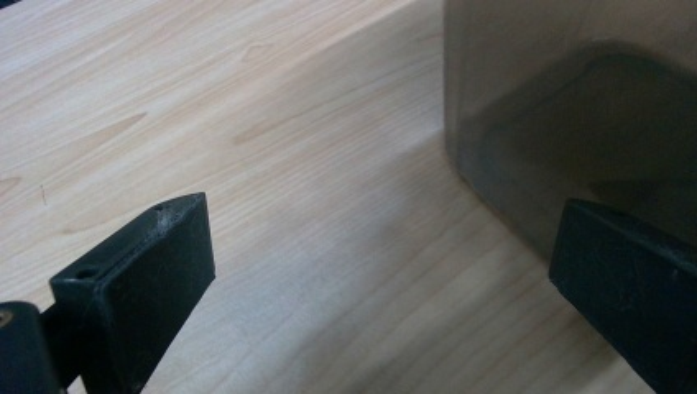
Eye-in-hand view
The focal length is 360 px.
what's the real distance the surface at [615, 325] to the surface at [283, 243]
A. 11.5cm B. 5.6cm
A
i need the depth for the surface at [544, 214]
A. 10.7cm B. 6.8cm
A
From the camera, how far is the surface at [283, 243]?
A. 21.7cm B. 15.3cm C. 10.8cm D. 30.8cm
B
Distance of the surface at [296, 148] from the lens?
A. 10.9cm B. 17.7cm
B
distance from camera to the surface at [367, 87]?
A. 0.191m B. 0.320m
A
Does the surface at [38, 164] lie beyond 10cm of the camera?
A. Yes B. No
A
